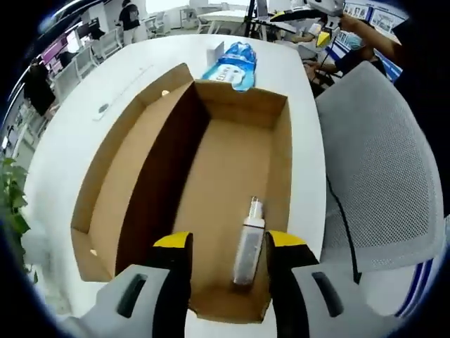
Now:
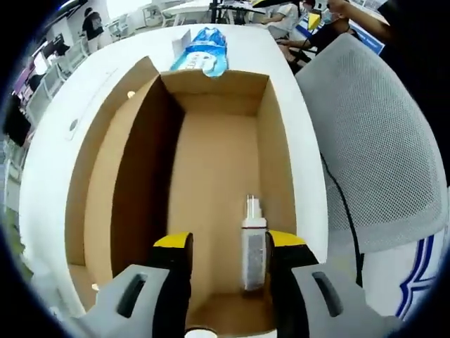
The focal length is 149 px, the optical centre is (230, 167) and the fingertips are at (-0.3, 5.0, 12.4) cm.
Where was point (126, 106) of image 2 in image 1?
[159, 102]
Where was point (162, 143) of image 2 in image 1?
[186, 141]
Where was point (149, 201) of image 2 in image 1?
[165, 191]
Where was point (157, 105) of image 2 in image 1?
[187, 107]
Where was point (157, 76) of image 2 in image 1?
[191, 82]
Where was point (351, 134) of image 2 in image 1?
[360, 158]
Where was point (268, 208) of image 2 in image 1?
[268, 211]
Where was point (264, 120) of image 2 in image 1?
[278, 135]
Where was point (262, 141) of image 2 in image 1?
[273, 153]
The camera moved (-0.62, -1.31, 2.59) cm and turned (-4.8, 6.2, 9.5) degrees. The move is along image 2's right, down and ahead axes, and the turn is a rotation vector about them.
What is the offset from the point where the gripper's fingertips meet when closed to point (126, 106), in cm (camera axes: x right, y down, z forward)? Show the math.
Match in image 1: (159, 102)
Lens distortion: too large to triangulate
Depth by eye ≈ 17.4 cm
Right of the camera ≈ -16.1 cm
Down from the camera ≈ -9.3 cm
From the fingertips = (right, down, depth) - fingertips = (-16.1, -9.3, 17.4) - (-0.3, 5.0, 12.4) = (-15.8, -14.3, 5.0) cm
Between the fingers? no
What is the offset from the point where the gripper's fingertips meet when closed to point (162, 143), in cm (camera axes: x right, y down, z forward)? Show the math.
Match in image 1: (186, 141)
Lens distortion: small
With the camera's turn undone = (186, 141) rotated by (4.8, -6.2, -9.5) degrees = (162, 136)
Disparity in y = 136 - 143 = -7 px, too small to triangulate
Depth by eye ≈ 18.9 cm
Right of the camera ≈ -9.5 cm
Down from the camera ≈ -3.3 cm
From the fingertips = (right, down, depth) - fingertips = (-9.5, -3.3, 18.9) - (-0.3, 5.0, 12.4) = (-9.2, -8.3, 6.5) cm
Between the fingers? no
